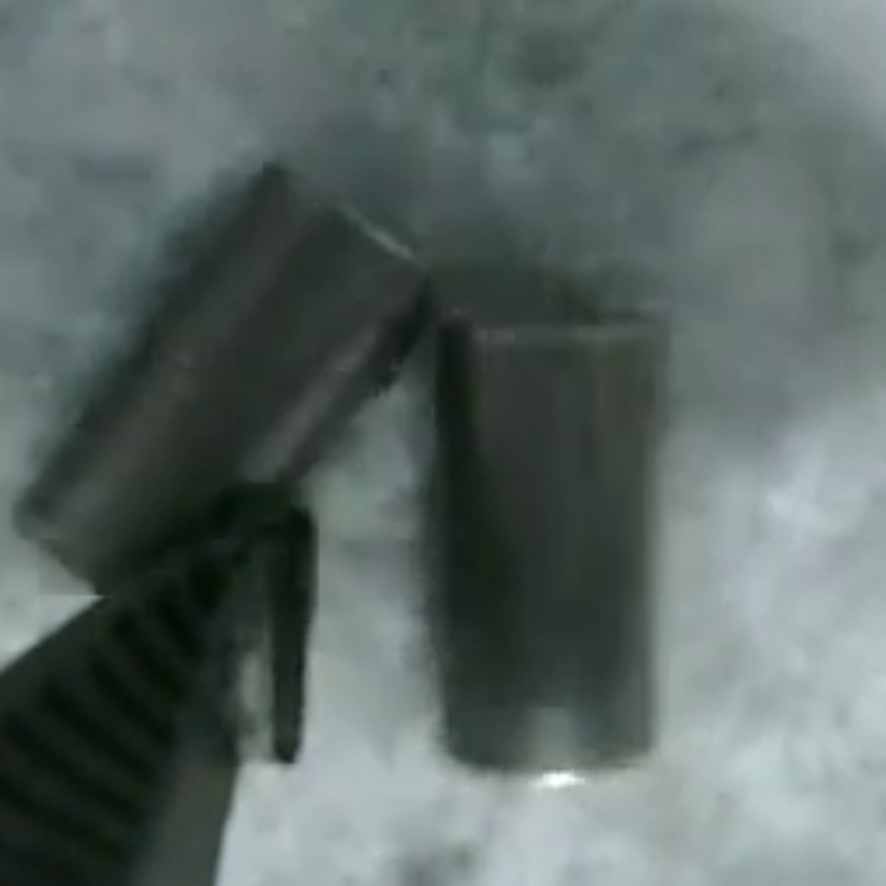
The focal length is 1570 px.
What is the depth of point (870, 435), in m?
0.13
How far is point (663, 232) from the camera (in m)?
0.13
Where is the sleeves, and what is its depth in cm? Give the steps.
Pixel: (544, 534)
Endpoints: (537, 771), (551, 312)
Span in pixels = √((551 - 537)² + (771 - 312)²) = 459 px
Actual span ≈ 3.5 cm
Depth = focal length · actual span / span in pixels = 1570 · 3.5 / 459 = 12.0 cm
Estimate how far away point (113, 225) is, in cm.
12.6
